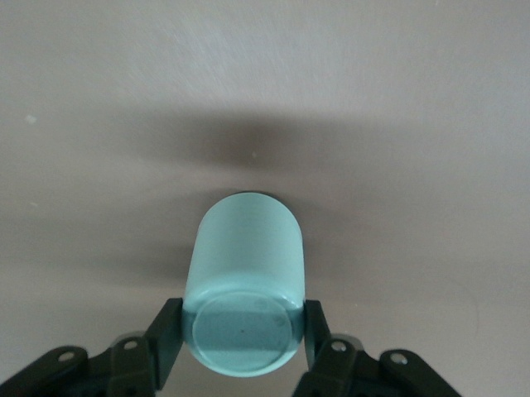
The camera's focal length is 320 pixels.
[INFO] true width of the pale mint green plastic tumbler: 55 millimetres.
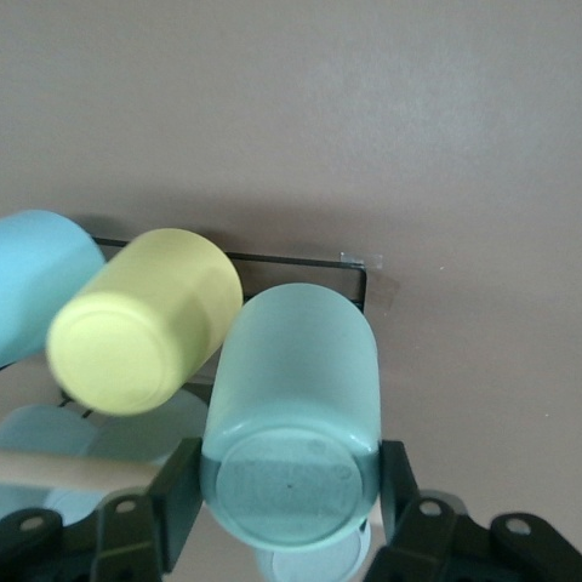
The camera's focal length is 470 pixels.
[INFO] true width of the yellow tumbler @ x=150, y=318: 59 millimetres.
